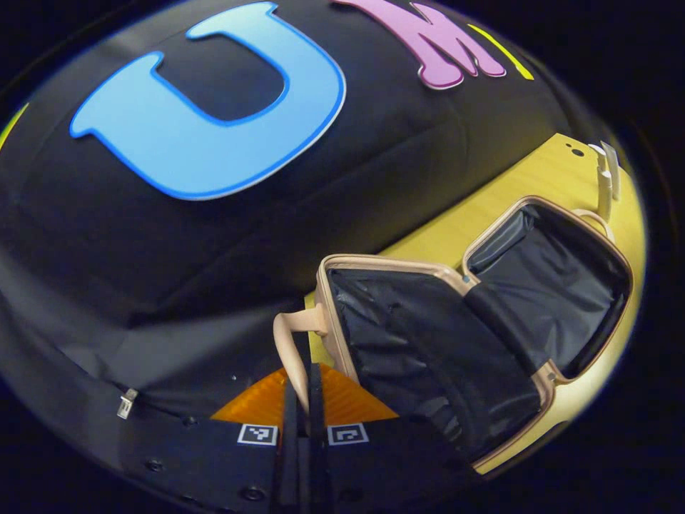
depth of the spot at 215,130:
183 millimeters.
the spot at 338,165 distance from viewpoint:
294 millimeters.
estimated 3D distance, the spot at 215,130 to the spot at 382,145:
223 millimeters.
the spot at 214,230 depth:
278 millimeters.
depth at the spot at 382,145:
294 millimeters.
direct distance the spot at 214,230–the spot at 227,220:
25 millimeters.
the spot at 237,210 depth value:
274 millimeters.
